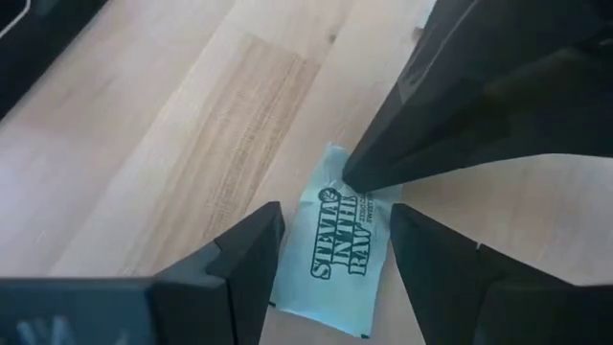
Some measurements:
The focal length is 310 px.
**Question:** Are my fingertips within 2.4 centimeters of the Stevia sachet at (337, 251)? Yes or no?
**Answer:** Yes

